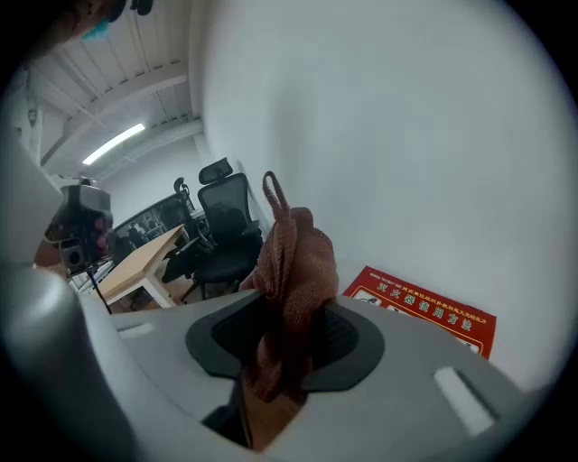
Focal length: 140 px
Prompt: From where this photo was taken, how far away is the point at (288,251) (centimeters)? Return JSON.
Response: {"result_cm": 9.7}

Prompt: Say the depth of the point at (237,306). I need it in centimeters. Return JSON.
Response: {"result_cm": 7.4}

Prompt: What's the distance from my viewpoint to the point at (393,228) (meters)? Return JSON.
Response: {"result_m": 0.263}

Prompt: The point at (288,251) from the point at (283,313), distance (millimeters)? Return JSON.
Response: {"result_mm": 46}

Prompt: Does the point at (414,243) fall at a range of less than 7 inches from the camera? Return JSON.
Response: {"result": false}

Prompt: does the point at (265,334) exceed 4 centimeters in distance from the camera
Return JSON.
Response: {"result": true}

